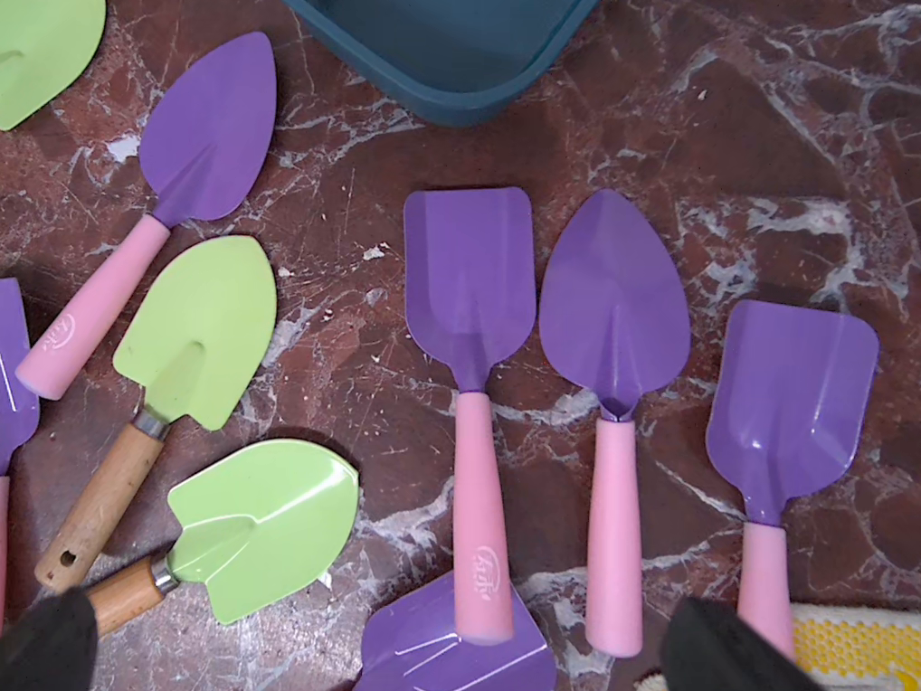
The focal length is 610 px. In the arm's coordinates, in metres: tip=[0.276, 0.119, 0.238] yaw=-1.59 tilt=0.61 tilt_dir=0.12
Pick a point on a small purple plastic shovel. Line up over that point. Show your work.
Small purple plastic shovel: at (802, 355)
Where the gripper would land: (421, 439)
Error right in the image ≈ 0.184 m
Error up in the image ≈ 0.043 m
Image right, in the arm's axes = (cos(yaw), sin(yaw)) = (cos(-1.59), sin(-1.59)) = (-0.019, -1.000)
Image up, in the arm's axes = (-sin(yaw), cos(yaw)) = (1.000, -0.019)
Move = error right × image right + error up × image up = 0.184 × (-0.019, -1.000) + 0.043 × (1.000, -0.019) = (0.040, -0.185) m
New position = tip + move = (0.276, 0.119) + (0.040, -0.185) = (0.316, -0.066) m
Distance to move = √(0.040² + (-0.185)²) = 0.189 m
Lined up before moving (within 0.02 m)? 0.189 ≥ 0.02, so no
